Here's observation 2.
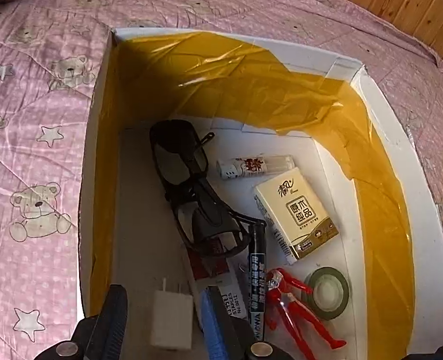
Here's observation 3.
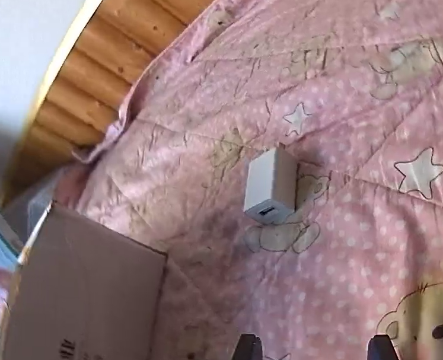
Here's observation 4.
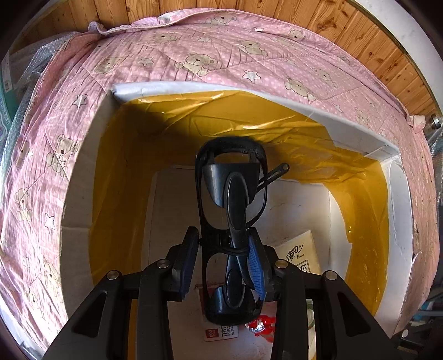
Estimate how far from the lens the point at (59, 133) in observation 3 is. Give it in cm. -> 85.4
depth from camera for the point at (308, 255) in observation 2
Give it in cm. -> 25.9
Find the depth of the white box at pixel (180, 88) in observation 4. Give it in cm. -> 6.9
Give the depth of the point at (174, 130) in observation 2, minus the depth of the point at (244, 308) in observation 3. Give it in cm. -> 6.0
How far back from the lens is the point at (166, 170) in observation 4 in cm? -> 17.2
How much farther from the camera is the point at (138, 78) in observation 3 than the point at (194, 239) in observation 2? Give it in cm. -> 47.2
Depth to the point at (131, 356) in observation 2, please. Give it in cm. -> 18.5
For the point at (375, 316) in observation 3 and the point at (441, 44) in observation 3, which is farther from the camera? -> point at (441, 44) in observation 3
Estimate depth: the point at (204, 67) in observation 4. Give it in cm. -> 21.7
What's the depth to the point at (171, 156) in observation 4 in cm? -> 14.3
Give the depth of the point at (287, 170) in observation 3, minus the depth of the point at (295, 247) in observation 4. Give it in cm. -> 8.9
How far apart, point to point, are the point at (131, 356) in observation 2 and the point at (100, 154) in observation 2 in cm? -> 15.1
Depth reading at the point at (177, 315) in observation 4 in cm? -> 14.1
